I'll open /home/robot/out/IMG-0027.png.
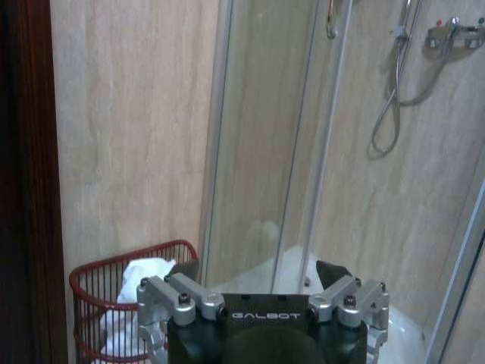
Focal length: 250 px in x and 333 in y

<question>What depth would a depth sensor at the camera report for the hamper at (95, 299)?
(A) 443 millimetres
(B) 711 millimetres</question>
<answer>(B)</answer>
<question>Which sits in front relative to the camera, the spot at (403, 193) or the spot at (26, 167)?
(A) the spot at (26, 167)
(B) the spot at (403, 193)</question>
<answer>(A)</answer>
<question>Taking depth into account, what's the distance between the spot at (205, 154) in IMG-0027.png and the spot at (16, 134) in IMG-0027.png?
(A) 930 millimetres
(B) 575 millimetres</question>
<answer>(B)</answer>
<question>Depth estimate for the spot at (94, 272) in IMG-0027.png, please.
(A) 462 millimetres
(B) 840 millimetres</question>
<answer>(B)</answer>
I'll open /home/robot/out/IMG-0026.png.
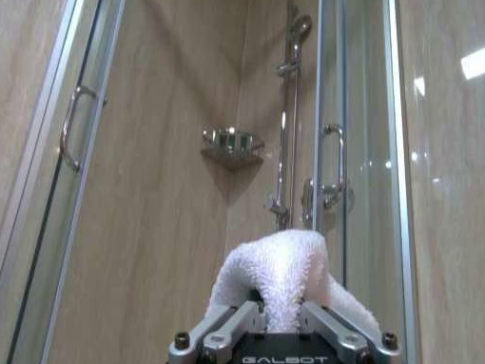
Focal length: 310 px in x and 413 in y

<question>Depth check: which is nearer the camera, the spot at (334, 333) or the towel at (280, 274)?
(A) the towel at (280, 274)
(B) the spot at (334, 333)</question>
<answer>(B)</answer>
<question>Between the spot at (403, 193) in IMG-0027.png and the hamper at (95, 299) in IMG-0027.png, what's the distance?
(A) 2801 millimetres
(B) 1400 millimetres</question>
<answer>(B)</answer>
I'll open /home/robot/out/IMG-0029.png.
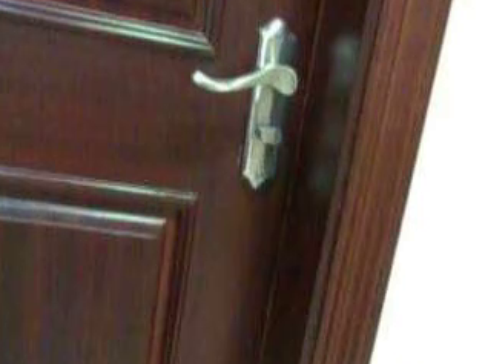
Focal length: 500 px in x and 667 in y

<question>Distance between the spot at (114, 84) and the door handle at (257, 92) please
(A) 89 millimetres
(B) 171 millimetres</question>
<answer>(B)</answer>
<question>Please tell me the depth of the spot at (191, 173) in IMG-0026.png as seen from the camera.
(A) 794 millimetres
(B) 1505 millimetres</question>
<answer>(B)</answer>
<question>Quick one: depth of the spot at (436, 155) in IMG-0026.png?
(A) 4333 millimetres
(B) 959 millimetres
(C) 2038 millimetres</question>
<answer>(B)</answer>
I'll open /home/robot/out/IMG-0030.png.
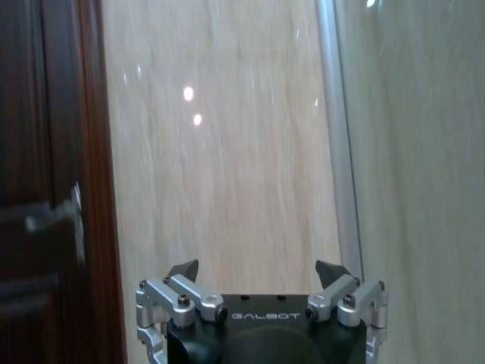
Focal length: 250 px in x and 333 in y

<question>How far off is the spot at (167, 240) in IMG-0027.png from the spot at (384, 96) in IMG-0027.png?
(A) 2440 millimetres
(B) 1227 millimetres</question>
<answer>(B)</answer>
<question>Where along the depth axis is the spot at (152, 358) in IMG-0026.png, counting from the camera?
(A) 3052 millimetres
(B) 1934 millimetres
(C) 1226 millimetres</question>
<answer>(C)</answer>
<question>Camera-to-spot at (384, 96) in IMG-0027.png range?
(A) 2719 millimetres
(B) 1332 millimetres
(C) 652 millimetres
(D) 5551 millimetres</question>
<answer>(B)</answer>
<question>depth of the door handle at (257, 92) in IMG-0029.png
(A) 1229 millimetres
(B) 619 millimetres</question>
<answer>(B)</answer>
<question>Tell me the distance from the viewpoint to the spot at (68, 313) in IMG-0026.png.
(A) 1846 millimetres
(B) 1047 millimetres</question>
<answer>(B)</answer>
